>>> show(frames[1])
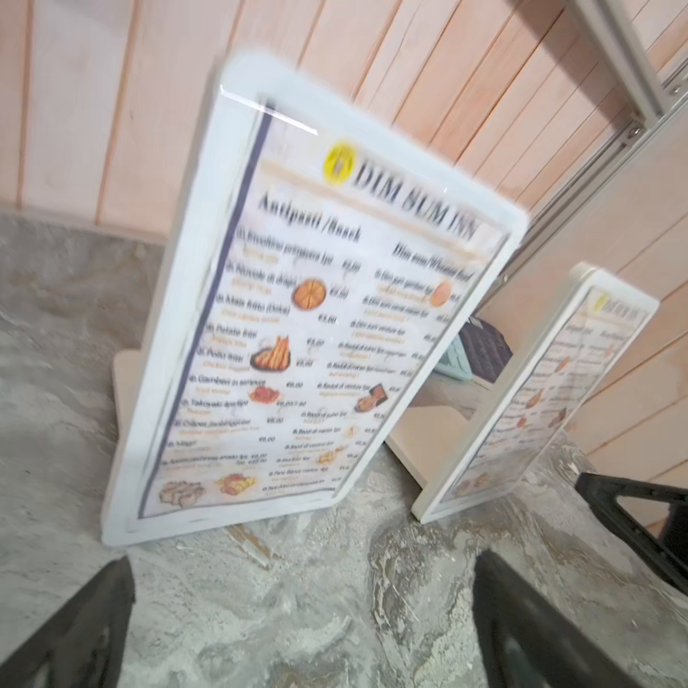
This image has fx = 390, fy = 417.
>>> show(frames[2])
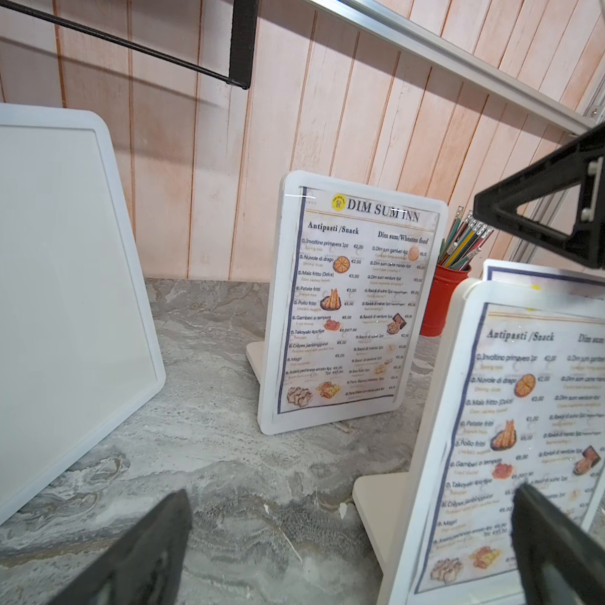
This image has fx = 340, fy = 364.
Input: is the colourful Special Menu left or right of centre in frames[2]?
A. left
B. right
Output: B.
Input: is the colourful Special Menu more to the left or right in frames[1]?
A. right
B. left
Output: A.
